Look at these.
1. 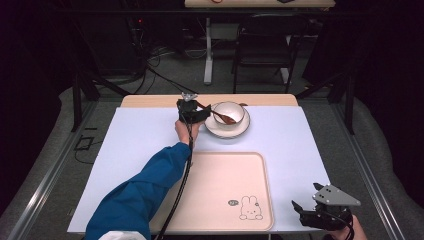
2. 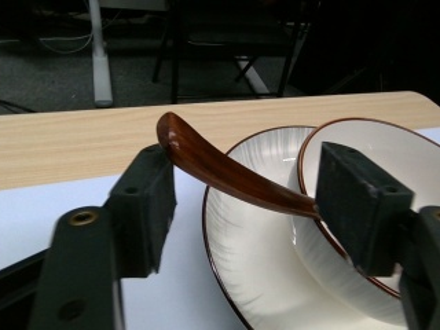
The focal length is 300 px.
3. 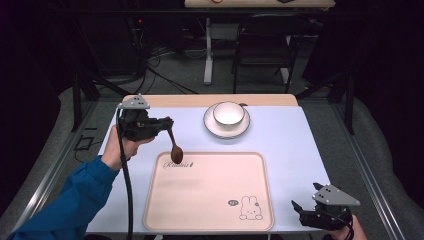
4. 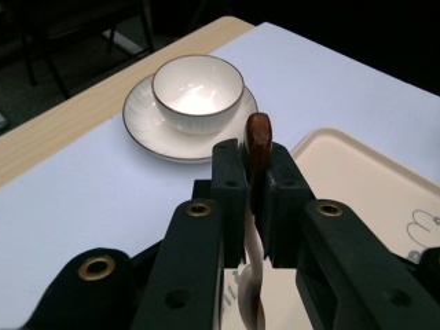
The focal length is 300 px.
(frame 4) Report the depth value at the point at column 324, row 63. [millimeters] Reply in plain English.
The estimated depth of the point at column 324, row 63 from the camera is 537 millimetres.
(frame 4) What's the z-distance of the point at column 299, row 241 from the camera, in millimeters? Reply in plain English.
The point at column 299, row 241 appears at a camera distance of 85 millimetres.
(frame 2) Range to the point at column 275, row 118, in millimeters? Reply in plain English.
The point at column 275, row 118 has a depth from the camera of 330 millimetres.
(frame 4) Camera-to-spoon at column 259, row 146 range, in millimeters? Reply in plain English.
From where the picture was taken, the spoon at column 259, row 146 is about 93 millimetres away.
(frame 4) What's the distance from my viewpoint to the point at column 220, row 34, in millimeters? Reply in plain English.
Measured from the camera, the point at column 220, row 34 is 611 millimetres away.
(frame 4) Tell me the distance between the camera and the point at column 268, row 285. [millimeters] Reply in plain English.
The camera is separated from the point at column 268, row 285 by 299 millimetres.
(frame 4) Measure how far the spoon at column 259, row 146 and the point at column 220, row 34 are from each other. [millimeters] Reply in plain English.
The distance from the spoon at column 259, row 146 to the point at column 220, row 34 is 579 millimetres.
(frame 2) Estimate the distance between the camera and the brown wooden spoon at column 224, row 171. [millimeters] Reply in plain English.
The brown wooden spoon at column 224, row 171 appears at a camera distance of 83 millimetres.
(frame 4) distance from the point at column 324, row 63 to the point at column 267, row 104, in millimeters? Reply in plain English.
The direct distance between the point at column 324, row 63 and the point at column 267, row 104 works out to 164 millimetres.
